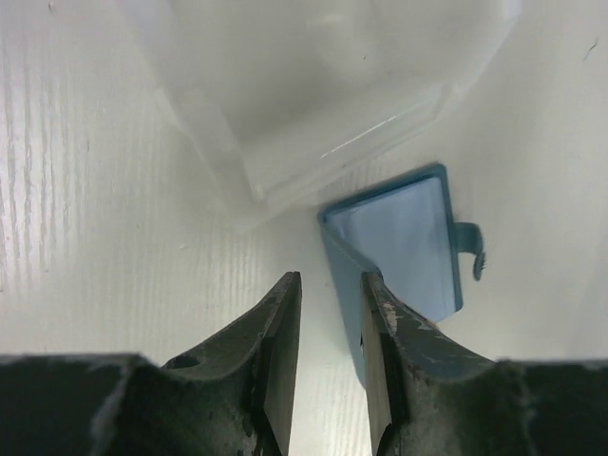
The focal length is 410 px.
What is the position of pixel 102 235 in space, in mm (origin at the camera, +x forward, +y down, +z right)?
(183, 3, -86)

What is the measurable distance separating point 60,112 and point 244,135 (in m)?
0.072

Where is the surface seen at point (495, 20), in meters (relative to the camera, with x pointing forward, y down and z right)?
(0.222, -0.117, 0.108)

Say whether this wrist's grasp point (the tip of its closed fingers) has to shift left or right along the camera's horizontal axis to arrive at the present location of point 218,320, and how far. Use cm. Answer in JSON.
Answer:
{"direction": "left", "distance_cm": 5.3}

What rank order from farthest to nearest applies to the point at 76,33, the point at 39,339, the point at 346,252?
the point at 346,252
the point at 39,339
the point at 76,33

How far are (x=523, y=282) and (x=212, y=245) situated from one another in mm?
228

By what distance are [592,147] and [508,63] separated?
107mm

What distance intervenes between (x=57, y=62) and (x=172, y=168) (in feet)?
0.184

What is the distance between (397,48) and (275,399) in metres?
0.184

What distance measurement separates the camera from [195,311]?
0.207 m

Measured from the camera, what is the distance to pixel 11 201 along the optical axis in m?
0.168

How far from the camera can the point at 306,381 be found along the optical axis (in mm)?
244

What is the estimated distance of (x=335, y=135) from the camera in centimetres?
20.8

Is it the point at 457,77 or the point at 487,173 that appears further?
the point at 487,173

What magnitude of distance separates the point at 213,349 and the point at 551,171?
0.903 feet

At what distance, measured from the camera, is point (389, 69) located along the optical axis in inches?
8.21

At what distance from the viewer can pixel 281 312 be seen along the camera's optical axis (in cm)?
10.2

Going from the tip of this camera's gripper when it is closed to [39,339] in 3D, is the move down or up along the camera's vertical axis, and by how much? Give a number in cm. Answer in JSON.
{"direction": "down", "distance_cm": 2.9}

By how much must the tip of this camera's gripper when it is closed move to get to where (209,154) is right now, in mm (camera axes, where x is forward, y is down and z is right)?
(40, -52, -52)

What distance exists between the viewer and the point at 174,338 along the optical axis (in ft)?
0.680

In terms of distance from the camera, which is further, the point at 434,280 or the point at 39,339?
the point at 434,280

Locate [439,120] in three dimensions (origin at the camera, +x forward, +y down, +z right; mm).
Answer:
(228, -61, 77)

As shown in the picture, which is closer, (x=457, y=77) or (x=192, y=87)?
(x=192, y=87)

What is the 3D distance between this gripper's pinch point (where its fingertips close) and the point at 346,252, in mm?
75

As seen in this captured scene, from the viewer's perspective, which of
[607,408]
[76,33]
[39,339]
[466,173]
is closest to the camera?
[607,408]

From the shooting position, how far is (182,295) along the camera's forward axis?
0.203m

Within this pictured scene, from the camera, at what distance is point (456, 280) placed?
0.860ft
